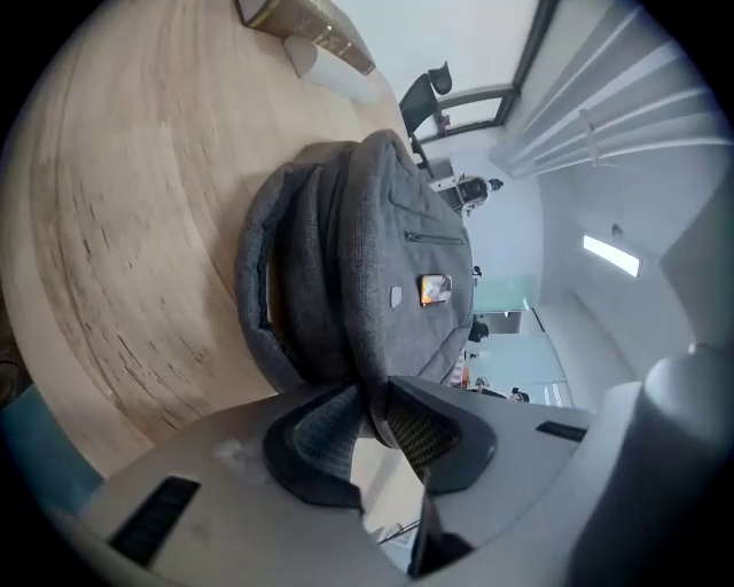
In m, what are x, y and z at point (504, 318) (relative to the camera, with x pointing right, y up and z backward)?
(2.783, -0.531, -3.066)

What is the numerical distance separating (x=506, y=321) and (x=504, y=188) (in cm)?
255.0

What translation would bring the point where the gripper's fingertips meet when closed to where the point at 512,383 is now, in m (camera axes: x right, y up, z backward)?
(1.951, -1.207, -1.723)

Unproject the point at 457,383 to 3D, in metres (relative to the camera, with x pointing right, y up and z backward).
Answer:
(0.977, -1.028, -1.705)

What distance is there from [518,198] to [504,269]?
1.394 meters

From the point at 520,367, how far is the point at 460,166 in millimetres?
3436

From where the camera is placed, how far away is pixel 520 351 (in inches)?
86.80

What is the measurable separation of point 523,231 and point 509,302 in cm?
151.4

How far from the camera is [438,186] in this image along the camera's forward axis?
4.025 feet

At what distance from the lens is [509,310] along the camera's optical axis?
10.537ft

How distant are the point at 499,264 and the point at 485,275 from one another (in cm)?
36.4

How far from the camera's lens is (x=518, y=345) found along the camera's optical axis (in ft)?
7.571

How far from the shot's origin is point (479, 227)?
9.335ft

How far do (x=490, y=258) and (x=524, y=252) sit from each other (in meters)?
0.701

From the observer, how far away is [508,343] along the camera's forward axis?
2440 mm

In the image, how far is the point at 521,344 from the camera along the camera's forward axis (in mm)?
2303

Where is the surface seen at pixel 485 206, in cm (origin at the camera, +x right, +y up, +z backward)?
(210.6, 157.4, -263.1)

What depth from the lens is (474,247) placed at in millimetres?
3057

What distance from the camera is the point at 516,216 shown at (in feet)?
8.016
